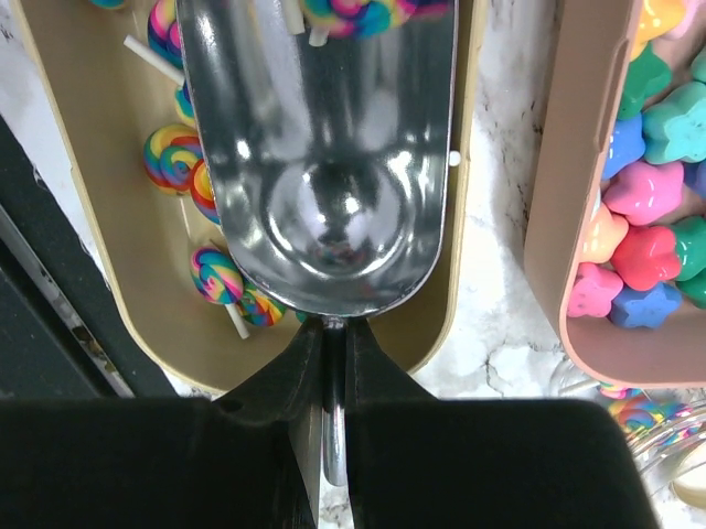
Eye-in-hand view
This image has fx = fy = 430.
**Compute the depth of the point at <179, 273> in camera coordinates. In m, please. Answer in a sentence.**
The camera is 0.155 meters from the point at <179, 273>.

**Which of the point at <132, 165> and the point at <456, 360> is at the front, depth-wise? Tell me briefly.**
The point at <132, 165>.

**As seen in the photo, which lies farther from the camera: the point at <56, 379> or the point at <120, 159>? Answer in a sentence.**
The point at <56, 379>, it's more distant.

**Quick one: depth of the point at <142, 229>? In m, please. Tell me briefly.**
0.134 meters or so.

